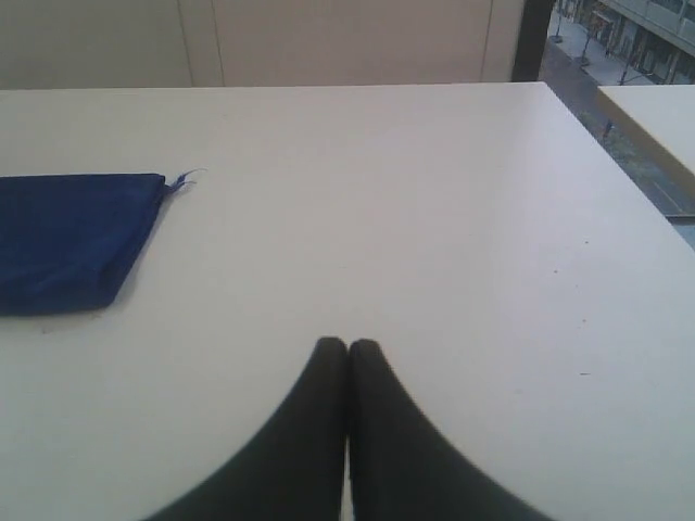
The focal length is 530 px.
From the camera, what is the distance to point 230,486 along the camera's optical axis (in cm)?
6.5

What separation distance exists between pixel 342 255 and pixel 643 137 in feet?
1.449

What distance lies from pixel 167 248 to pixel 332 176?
17.0 centimetres

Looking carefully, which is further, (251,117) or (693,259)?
(251,117)

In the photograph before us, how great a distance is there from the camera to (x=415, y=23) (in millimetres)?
876

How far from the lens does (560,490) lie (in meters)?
0.259

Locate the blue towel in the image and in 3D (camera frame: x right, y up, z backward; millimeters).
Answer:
(68, 238), at (-212, -1, -412)

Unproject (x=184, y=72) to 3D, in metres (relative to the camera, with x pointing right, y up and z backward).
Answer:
(-0.275, 0.278, -0.912)

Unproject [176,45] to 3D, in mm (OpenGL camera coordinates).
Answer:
(-278, 314, -882)

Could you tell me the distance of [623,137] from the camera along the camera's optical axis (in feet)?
2.219

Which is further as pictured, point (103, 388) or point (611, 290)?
point (611, 290)

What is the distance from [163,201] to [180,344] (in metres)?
0.184

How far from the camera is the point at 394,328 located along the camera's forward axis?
350 millimetres

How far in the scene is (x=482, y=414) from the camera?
0.295 m

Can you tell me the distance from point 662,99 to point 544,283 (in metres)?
0.471

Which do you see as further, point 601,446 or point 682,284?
point 682,284

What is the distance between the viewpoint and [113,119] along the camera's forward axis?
0.634 metres

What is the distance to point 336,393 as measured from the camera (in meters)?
0.091
